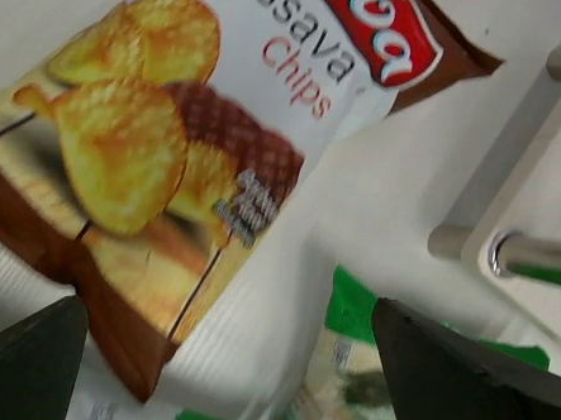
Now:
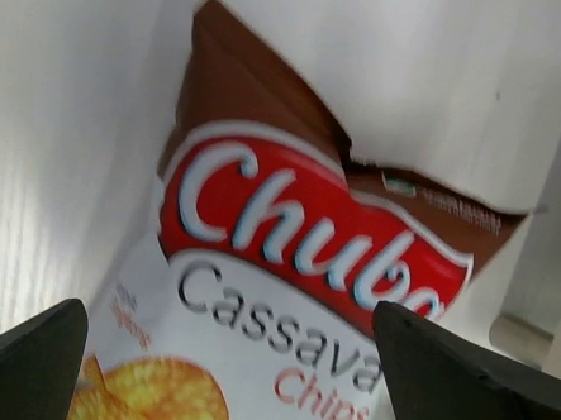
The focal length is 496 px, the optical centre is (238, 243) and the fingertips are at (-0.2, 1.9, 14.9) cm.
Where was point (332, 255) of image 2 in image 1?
out of view
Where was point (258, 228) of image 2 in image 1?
out of view
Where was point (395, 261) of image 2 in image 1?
out of view
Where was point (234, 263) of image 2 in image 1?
out of view
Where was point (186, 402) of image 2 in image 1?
[188, 36]
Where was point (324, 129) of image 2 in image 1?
out of view
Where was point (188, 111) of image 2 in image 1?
out of view
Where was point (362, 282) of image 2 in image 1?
out of view
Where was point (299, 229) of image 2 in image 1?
out of view
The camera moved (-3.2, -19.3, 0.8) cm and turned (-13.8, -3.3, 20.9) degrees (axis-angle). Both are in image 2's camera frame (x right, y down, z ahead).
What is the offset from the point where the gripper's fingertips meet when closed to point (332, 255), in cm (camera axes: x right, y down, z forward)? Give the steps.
Match in image 1: out of view, so can't triangulate
Depth by eye: about 18.1 cm
Right of the camera = (x - centre x) * depth / focal length = (332 - 238) * 18.1 / 496 = 3.4 cm
Down from the camera = (y - centre y) * depth / focal length = (255 - 243) * 18.1 / 496 = 0.4 cm
Offset = (right, down, depth) - fingertips = (3.4, 0.4, 18.1) - (-0.2, 1.9, 14.9) = (3.6, -1.5, 3.2) cm
Between the fingers? no
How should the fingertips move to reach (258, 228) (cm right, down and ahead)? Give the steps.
Match in image 1: out of view, so can't triangulate
Depth by eye: about 18.0 cm
Right of the camera = (x - centre x) * depth / focal length = (258 - 238) * 18.0 / 496 = 0.7 cm
Down from the camera = (y - centre y) * depth / focal length = (228 - 243) * 18.0 / 496 = -0.5 cm
Offset = (right, down, depth) - fingertips = (0.7, -0.5, 18.0) - (-0.2, 1.9, 14.9) = (0.9, -2.4, 3.1) cm
Between the fingers? no
